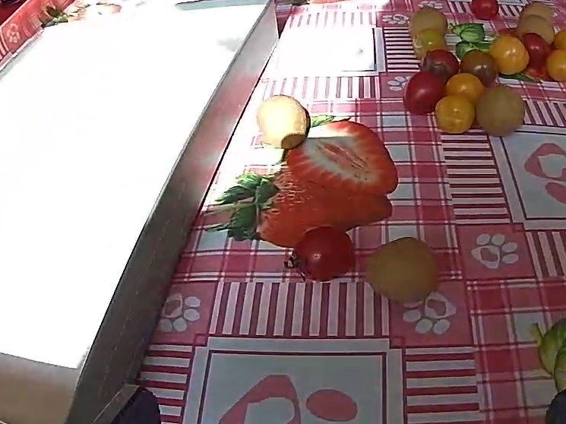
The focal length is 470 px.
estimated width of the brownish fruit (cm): 2.4
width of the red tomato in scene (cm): 2.3
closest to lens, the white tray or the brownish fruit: brownish fruit
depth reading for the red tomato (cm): 16.9
